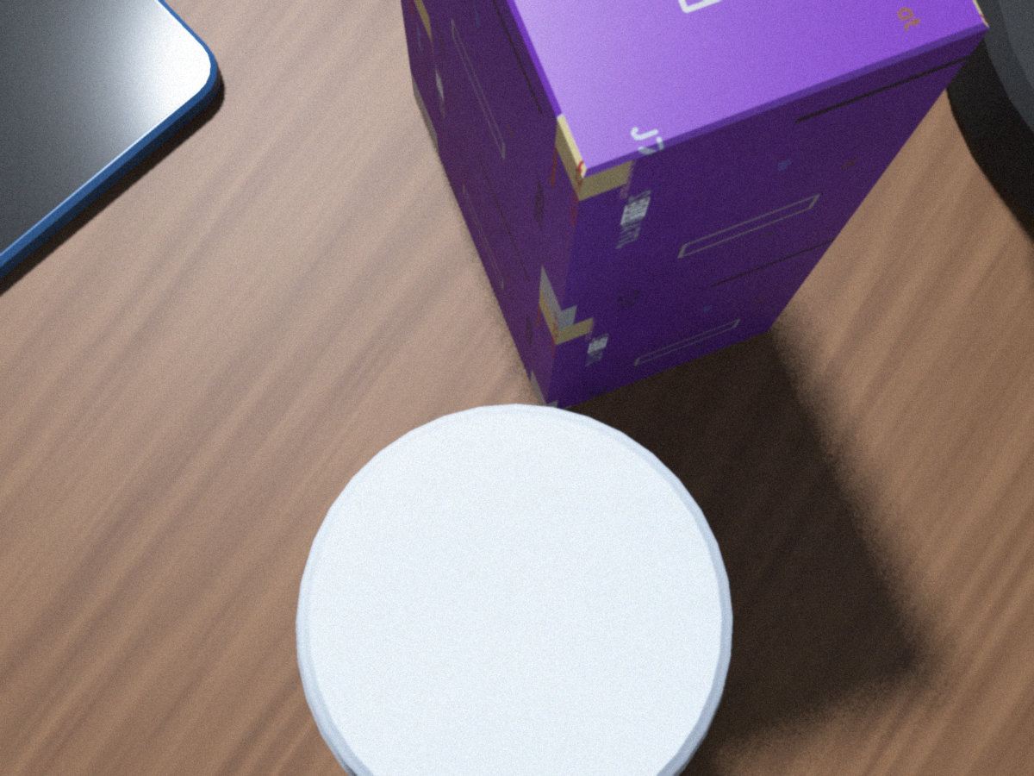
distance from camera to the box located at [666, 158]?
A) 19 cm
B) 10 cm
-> A
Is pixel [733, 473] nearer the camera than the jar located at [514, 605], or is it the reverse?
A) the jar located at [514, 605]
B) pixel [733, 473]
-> A
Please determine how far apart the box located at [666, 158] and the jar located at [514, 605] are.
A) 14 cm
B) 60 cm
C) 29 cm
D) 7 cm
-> D
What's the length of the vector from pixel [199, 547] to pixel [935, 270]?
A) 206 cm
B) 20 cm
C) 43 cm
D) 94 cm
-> B
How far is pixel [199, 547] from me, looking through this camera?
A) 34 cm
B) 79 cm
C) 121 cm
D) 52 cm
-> A
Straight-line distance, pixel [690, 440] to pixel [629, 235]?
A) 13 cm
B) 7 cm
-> A
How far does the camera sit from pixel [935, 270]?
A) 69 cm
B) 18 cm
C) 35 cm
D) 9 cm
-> C
